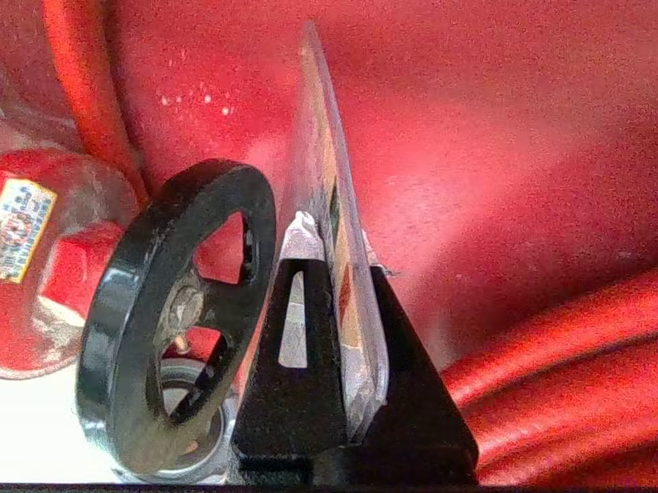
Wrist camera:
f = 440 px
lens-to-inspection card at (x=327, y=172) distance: 14.0 cm
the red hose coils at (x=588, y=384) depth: 19.7 cm
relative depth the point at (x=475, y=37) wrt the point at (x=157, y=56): -5.6 cm
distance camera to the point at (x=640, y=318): 19.1 cm
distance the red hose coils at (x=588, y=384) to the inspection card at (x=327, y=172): 14.8 cm
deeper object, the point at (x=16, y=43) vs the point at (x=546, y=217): The point at (x=16, y=43)
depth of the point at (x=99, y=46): 23.8 cm
